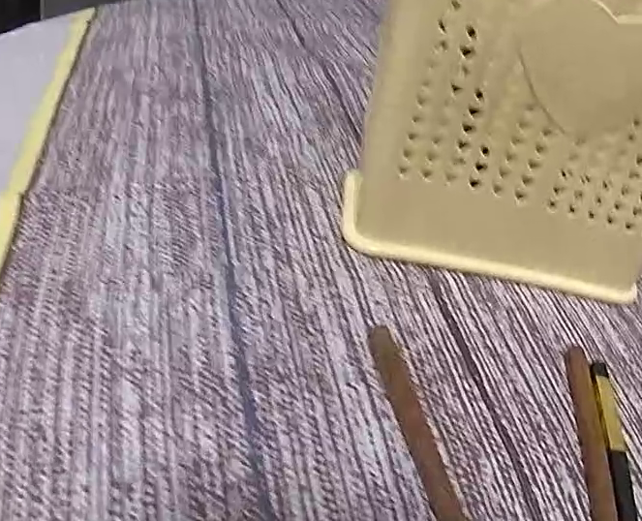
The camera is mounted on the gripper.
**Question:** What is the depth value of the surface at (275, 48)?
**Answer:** Approx. 406 millimetres.

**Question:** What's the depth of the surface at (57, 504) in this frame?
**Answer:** Approx. 134 millimetres.

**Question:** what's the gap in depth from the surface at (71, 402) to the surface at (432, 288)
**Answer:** Approx. 61 millimetres.

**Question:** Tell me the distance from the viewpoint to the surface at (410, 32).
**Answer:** Approx. 176 millimetres.

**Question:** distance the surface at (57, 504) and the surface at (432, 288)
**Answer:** Approx. 150 millimetres.

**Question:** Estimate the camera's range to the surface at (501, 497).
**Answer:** Approx. 154 millimetres.

